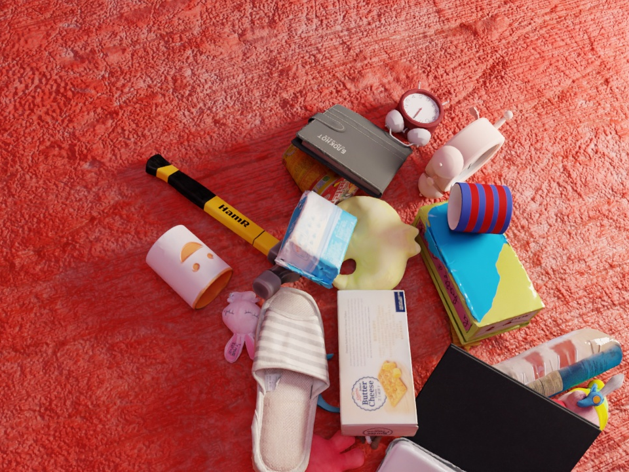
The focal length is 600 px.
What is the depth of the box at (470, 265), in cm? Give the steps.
Edge pixels: (442, 201), (501, 333)
True size ≈ 22.8 cm
Size in the image = √((501 − 442)² + (333 − 201)²) = 145 px
Distance from the camera = focal length × true size ÷ size in the image = 600 × 22.8 ÷ 145 = 94.3 cm
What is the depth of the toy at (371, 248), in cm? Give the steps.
Edge pixels: (376, 198), (376, 289)
True size ≈ 14.6 cm
Size in the image = 289 − 198 = 91 px
Distance from the camera = focal length × true size ÷ size in the image = 600 × 14.6 ÷ 91 = 96.3 cm
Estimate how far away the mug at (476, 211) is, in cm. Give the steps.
Edge pixels: (447, 207), (512, 207)
True size ≈ 10.0 cm
Size in the image = 512 − 447 = 65 px
Distance from the camera = focal length × true size ÷ size in the image = 600 × 10.0 ÷ 65 = 92.3 cm
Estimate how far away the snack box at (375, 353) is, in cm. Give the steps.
Edge pixels: (375, 290), (379, 436)
True size ≈ 21.2 cm
Size in the image = √((379 − 375)² + (436 − 290)²) = 146 px
Distance from the camera = focal length × true size ÷ size in the image = 600 × 21.2 ÷ 146 = 87.1 cm
